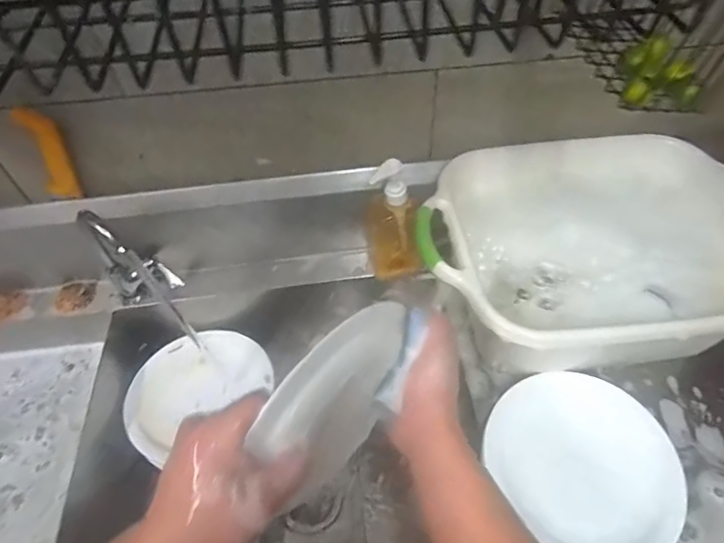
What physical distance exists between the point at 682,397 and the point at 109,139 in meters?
0.88

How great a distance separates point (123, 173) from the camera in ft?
2.32

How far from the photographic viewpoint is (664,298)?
58.9 centimetres

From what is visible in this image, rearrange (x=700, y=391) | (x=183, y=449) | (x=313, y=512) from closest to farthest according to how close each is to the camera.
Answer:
(x=183, y=449) < (x=700, y=391) < (x=313, y=512)

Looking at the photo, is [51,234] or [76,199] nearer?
[76,199]

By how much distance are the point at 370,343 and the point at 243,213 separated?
1.520 feet

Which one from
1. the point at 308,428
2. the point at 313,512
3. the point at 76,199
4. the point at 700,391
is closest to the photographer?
the point at 308,428

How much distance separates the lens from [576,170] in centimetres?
71.5

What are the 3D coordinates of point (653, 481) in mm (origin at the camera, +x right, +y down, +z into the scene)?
(354, 256, 557)

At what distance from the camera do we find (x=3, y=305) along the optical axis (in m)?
0.82

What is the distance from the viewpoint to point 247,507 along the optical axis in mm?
309

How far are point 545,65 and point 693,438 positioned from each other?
0.55m

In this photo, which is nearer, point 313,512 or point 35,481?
point 35,481

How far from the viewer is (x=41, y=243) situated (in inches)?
33.83

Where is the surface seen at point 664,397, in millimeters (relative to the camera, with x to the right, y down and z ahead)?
(432, 180, 653)

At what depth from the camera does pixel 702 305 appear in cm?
56.3

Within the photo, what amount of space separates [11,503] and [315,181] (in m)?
0.65

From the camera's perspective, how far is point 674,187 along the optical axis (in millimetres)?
670

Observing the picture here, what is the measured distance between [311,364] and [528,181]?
522 millimetres

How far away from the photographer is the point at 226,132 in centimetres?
68.2

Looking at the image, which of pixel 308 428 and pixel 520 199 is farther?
pixel 520 199

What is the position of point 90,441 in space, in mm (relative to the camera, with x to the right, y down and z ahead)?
(-399, 251, 705)

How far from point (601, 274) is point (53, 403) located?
88.7cm
